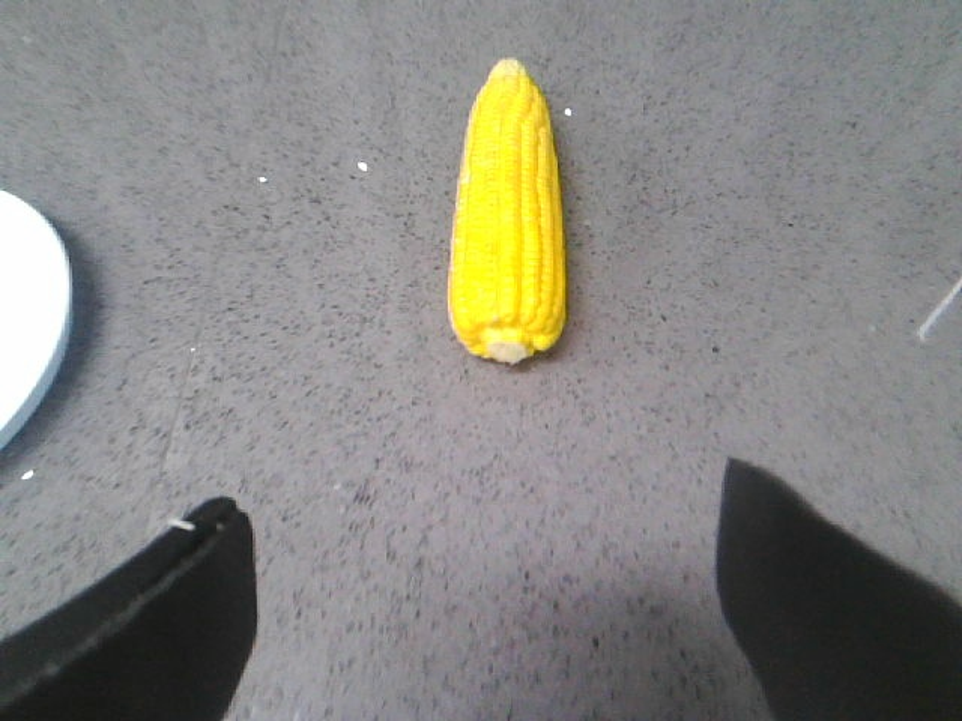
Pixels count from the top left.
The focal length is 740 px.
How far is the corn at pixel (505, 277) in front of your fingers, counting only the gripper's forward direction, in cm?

19.8cm

